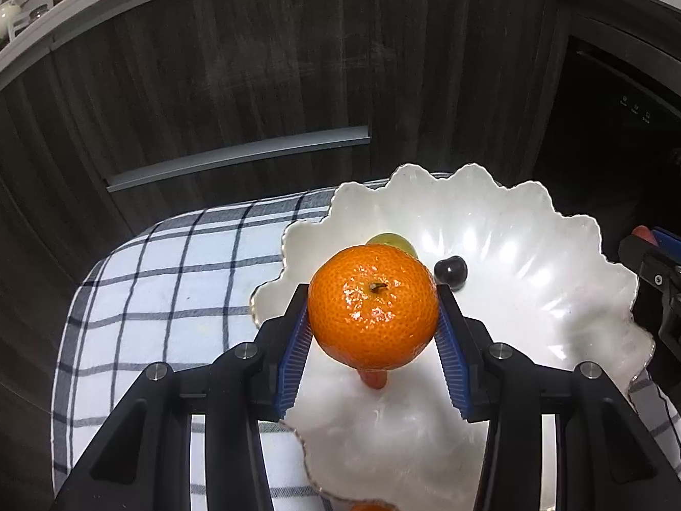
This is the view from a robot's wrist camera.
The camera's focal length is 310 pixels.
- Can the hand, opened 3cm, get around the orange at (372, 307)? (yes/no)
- no
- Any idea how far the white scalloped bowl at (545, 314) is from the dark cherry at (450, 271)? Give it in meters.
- About 0.096m.
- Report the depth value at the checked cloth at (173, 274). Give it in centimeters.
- Roughly 27.3cm from the viewpoint.
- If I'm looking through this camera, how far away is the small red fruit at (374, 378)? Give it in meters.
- Its depth is about 0.192m.
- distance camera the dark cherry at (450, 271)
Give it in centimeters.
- The depth is 24.9cm.
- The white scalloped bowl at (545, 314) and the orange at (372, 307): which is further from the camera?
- It's the white scalloped bowl.
